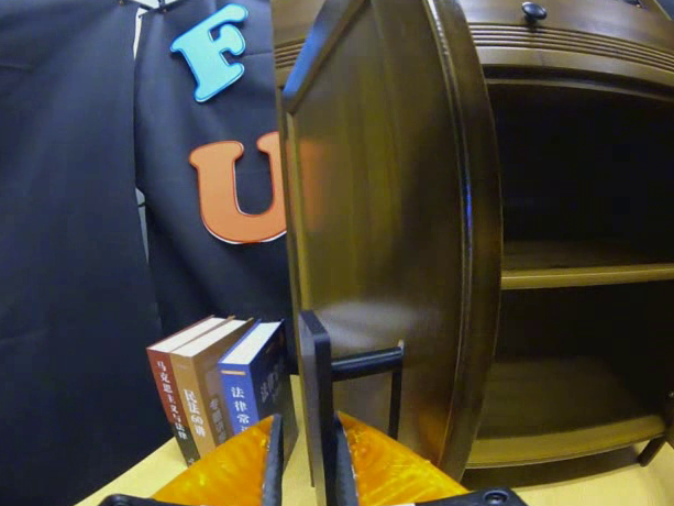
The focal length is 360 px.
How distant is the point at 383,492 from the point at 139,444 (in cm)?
95.4

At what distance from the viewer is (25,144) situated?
0.471 metres

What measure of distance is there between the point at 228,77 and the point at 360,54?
0.765 m

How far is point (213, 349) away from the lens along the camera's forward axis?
1.322 feet

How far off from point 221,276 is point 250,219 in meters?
0.175

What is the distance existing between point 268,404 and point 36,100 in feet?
2.665

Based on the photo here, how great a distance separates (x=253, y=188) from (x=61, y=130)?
19.10 inches

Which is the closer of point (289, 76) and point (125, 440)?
point (289, 76)

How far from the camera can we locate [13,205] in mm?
465

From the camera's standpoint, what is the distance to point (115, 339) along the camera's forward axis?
68.1 centimetres

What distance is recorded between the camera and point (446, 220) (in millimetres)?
112

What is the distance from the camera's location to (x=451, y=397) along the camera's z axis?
115 millimetres

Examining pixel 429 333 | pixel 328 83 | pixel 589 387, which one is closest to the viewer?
pixel 429 333

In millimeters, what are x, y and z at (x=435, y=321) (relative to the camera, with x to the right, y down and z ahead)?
(37, 29, 125)

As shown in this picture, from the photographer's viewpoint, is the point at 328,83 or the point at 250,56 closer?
the point at 328,83

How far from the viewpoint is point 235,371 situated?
364 millimetres

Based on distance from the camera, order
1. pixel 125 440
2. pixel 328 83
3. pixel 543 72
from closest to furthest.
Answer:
pixel 328 83, pixel 543 72, pixel 125 440

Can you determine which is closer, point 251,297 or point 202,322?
point 202,322

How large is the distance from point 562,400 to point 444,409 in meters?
0.497

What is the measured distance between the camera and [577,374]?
50.1 cm

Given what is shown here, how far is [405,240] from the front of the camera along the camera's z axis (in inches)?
5.56

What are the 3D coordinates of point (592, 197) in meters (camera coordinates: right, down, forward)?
(0.485, -0.123, 0.530)

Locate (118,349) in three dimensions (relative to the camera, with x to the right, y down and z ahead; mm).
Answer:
(-513, 256, 683)
